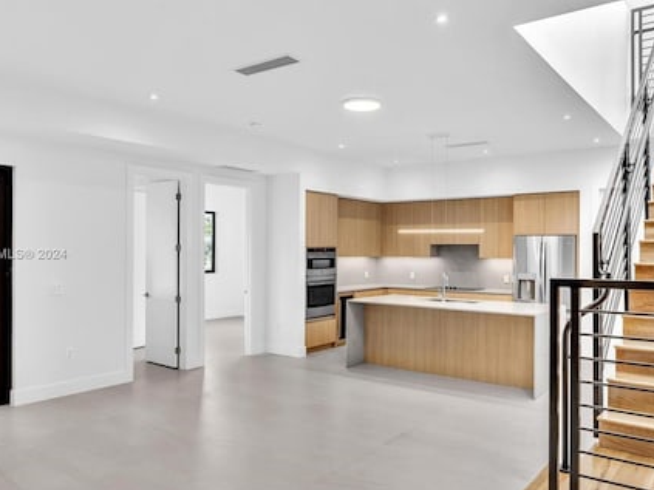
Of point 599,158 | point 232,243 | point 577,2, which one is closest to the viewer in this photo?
point 577,2

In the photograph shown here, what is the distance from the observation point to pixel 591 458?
2980 mm

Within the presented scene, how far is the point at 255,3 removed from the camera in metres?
3.27

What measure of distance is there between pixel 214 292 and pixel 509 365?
24.5 feet

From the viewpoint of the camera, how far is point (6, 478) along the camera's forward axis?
3.69m

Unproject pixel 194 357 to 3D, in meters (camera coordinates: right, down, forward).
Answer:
(-1.67, 1.43, 7.08)

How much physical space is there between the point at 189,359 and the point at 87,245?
1925 mm

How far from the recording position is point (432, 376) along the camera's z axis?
6.44 m

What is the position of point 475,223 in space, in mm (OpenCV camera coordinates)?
(2381, -343, 8664)

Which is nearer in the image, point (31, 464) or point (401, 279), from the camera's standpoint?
point (31, 464)

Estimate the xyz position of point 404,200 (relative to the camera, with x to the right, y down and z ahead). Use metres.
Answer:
(1.33, -0.76, 9.35)

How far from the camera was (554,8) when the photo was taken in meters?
3.18

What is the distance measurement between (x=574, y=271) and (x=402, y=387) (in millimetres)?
3176

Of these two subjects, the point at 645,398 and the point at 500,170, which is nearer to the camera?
the point at 645,398

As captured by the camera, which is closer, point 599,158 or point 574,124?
point 574,124

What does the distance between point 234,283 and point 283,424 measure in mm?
7896

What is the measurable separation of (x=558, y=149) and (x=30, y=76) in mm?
6229

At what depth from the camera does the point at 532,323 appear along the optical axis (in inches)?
227

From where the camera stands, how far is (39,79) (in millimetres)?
4804

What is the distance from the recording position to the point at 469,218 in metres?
8.75

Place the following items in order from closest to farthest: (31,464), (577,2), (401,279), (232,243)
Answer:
(577,2) < (31,464) < (401,279) < (232,243)

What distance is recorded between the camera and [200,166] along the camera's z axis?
23.3 feet

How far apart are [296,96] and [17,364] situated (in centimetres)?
373
